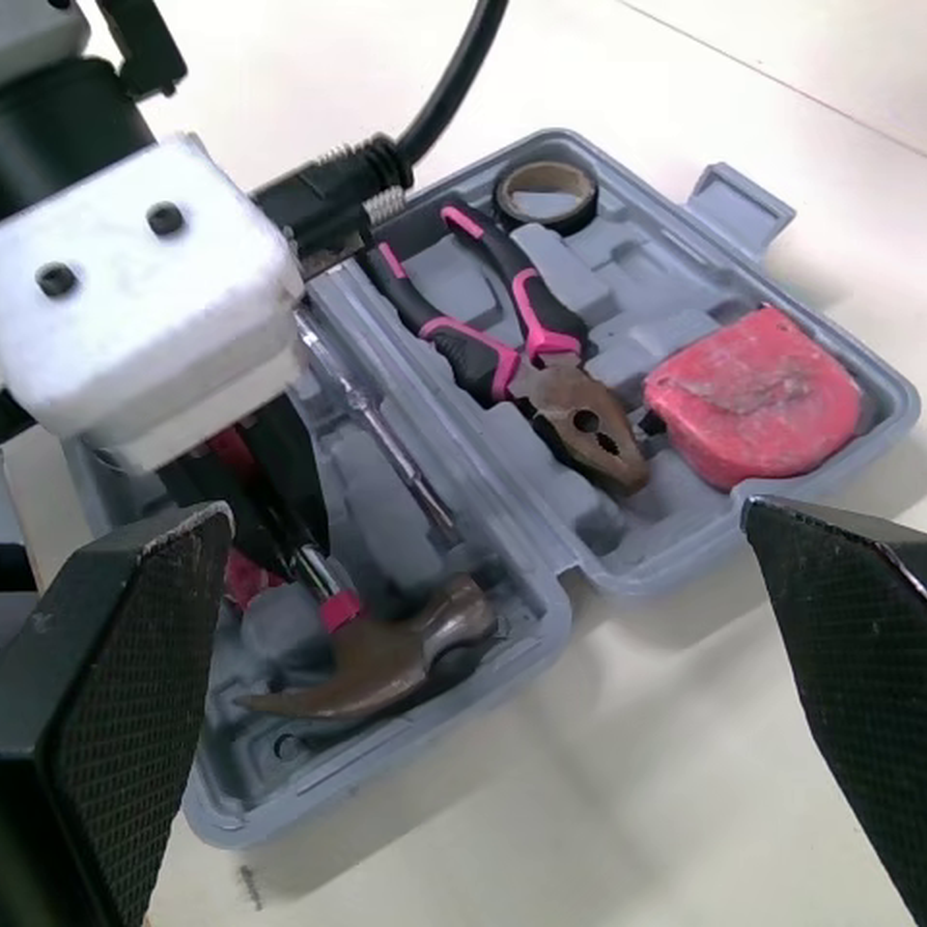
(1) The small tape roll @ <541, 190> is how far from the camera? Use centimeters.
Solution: 32.7 cm
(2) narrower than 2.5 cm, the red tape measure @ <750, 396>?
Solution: nope
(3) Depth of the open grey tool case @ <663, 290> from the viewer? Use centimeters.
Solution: 28.2 cm
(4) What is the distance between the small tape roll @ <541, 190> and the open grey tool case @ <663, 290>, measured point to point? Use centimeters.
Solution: 8.0 cm
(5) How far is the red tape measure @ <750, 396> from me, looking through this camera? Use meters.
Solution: 0.235 m
